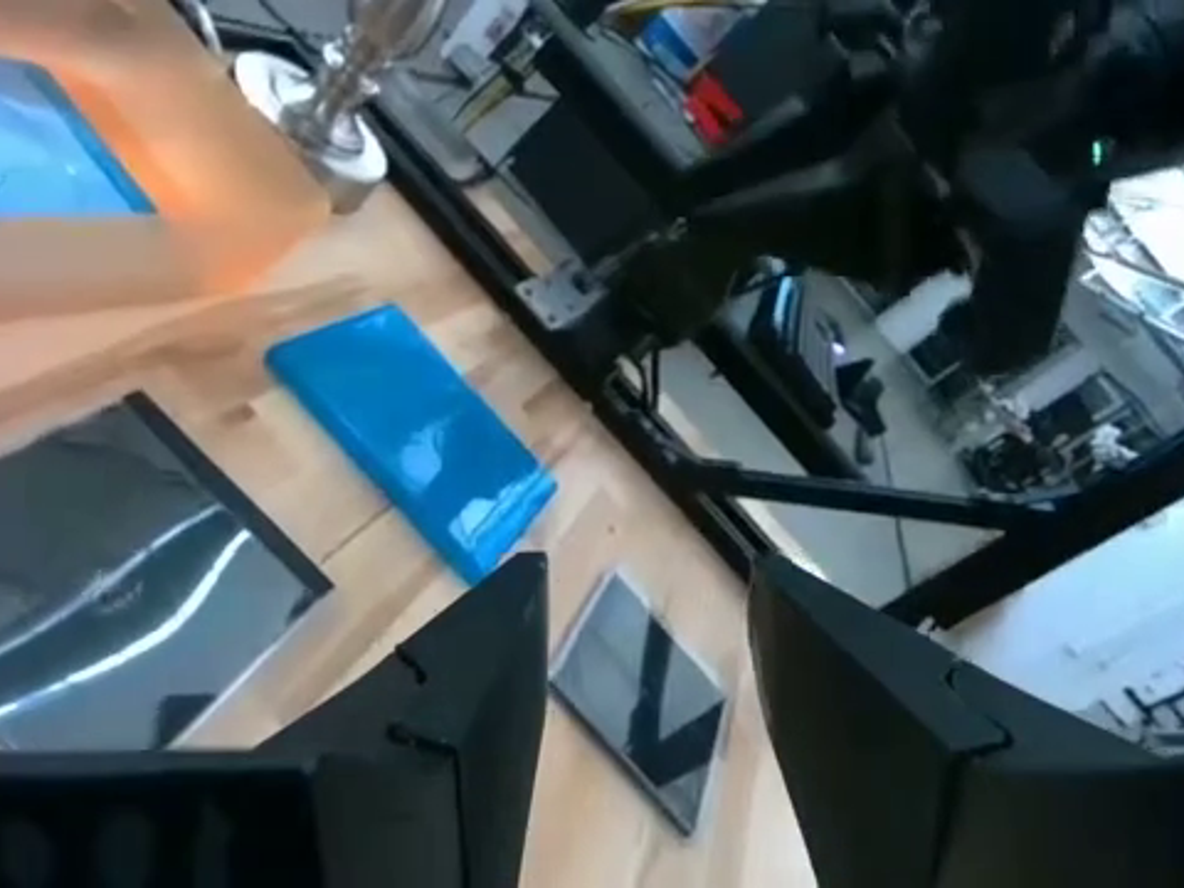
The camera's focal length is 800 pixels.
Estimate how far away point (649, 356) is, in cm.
74.9
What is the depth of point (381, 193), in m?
0.66
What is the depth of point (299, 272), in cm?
51.1
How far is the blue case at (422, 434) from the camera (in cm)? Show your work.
Physical size ≈ 17.0 cm
Endpoints: (325, 328), (516, 537)
Size in the image = √((516 - 325)² + (537 - 328)²) = 283 px
Depth = focal length · physical size / size in the image = 800 · 17.0 / 283 = 48.1 cm
